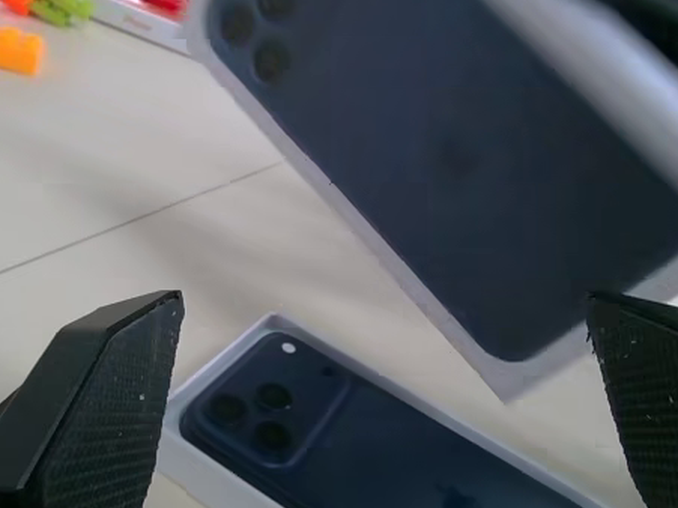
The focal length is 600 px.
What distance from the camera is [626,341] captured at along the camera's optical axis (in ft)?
0.294

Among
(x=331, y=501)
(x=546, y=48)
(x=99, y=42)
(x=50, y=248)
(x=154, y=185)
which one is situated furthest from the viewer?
(x=99, y=42)

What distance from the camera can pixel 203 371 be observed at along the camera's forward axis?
0.230 m

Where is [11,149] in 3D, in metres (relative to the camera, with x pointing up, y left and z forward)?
(0.059, 0.185, 0.331)

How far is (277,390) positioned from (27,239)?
0.139 m

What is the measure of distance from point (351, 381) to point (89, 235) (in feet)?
0.487

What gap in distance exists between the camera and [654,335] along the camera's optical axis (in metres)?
0.082

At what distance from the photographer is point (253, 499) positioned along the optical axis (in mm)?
195

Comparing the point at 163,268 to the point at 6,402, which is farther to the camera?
the point at 163,268

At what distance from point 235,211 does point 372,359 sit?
0.450ft

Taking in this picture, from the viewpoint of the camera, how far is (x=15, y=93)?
0.389 m

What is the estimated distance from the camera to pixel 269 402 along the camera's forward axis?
226 mm

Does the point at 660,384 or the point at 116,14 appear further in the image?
the point at 116,14

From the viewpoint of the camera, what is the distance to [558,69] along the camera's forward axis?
0.353 ft

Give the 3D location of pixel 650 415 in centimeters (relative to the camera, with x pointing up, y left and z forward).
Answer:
(-2.3, -4.4, 8.2)

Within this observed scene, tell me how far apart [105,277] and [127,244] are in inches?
1.29

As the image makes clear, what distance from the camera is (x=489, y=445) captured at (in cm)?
24.8

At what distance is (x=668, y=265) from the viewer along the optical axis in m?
0.116

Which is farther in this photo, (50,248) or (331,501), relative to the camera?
(50,248)

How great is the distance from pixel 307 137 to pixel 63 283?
6.03 inches

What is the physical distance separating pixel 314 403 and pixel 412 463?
44 mm

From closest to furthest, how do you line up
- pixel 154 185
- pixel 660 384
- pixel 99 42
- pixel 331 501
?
pixel 660 384
pixel 331 501
pixel 154 185
pixel 99 42

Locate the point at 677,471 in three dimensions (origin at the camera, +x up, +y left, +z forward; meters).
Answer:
(-0.028, -0.043, 0.075)
